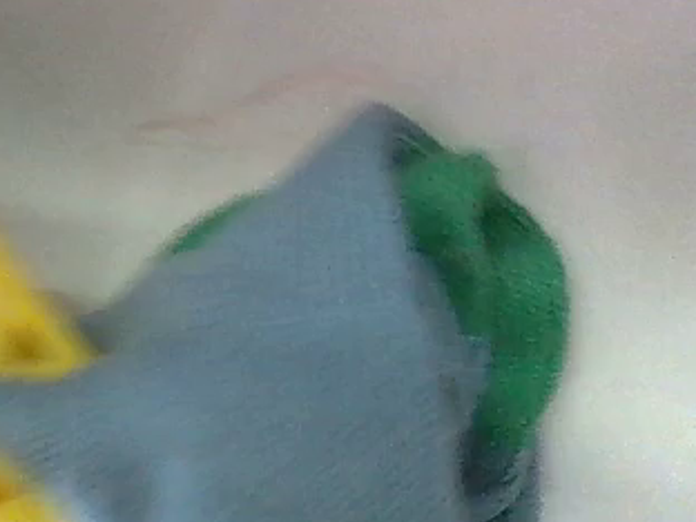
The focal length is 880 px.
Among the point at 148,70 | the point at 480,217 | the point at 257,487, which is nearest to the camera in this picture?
the point at 257,487

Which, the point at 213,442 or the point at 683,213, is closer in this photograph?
the point at 213,442

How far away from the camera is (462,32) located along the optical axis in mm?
134

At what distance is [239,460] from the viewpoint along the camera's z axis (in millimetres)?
104

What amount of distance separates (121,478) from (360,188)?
4.8cm

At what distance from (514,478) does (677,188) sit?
4.7 centimetres

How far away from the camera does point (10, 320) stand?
113 millimetres

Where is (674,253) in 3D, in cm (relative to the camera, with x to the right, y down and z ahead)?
(4.5, -0.1, 12.7)

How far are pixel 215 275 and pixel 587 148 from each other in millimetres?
56

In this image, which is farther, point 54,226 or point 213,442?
point 54,226

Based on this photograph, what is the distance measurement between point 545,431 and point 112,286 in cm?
8.1

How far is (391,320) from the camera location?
109 mm

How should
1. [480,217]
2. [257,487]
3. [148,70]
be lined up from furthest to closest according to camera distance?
[148,70]
[480,217]
[257,487]

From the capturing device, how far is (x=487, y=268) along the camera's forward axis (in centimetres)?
12.4

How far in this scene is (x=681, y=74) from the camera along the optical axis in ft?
0.408

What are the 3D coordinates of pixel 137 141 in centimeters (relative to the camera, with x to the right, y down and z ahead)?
(-3.8, -2.1, 15.5)

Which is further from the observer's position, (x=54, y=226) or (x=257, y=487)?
(x=54, y=226)

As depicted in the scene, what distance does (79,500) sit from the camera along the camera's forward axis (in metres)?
0.103

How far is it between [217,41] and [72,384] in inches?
2.58

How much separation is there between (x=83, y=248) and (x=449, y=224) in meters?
0.076

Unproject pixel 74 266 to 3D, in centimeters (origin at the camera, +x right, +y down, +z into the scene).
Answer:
(-5.2, 0.1, 16.4)

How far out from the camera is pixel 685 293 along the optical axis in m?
0.128

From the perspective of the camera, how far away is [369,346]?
0.108 m
